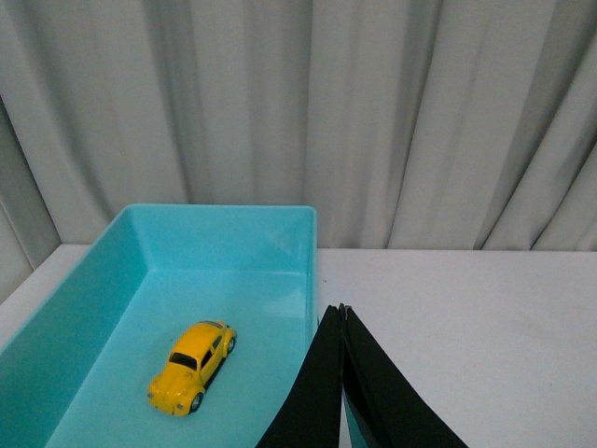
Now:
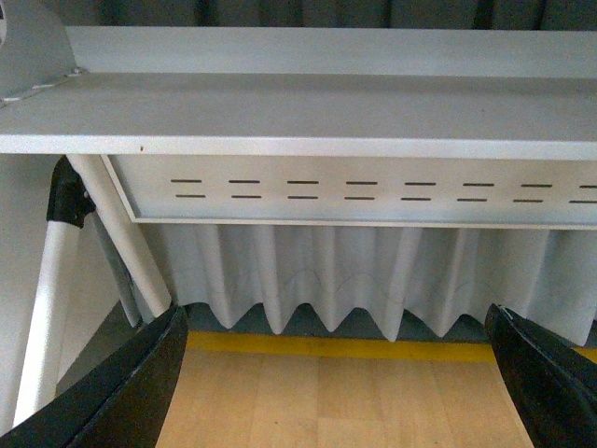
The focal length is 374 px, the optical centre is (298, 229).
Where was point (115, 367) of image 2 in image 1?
on the gripper
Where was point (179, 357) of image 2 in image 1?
on the gripper
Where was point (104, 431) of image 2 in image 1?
on the gripper
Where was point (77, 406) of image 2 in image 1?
on the gripper
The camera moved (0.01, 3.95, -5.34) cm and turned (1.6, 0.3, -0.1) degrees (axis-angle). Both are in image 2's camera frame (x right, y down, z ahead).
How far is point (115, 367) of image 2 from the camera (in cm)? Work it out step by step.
Match in image 1: it moves with the camera, so can't triangulate
Estimated depth ≈ 7.4 cm
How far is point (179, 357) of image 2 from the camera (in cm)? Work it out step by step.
Match in image 1: it moves with the camera, so can't triangulate
Estimated depth ≈ 9.5 cm
